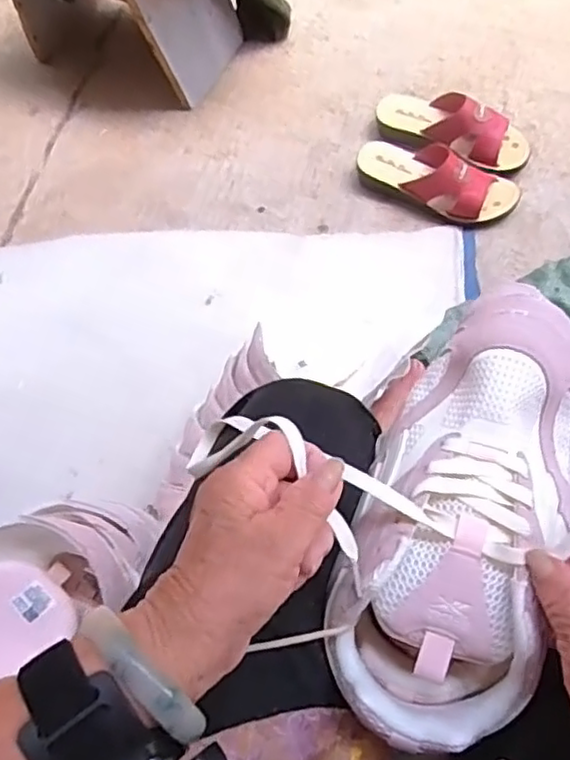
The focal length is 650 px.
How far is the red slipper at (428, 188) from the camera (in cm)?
92.0
